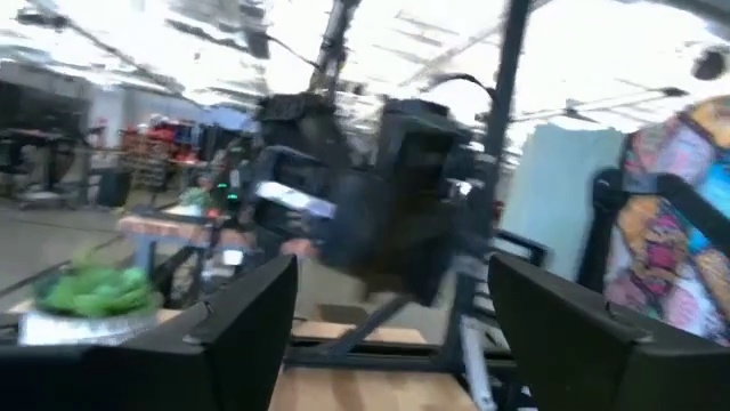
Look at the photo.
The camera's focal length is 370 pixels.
**Tell me the horizontal and vertical moves to align the end effector with the potted green plant at column 97, row 300. Report lengths in meters. Round it.**
The gripper is lined up with the potted green plant at column 97, row 300 once it moves 0.31 m to the left and 0.18 m down.

**At what distance from the camera does the potted green plant at column 97, row 300 appear in meters? Round it.**
The photo places the potted green plant at column 97, row 300 at a depth of 0.40 m.

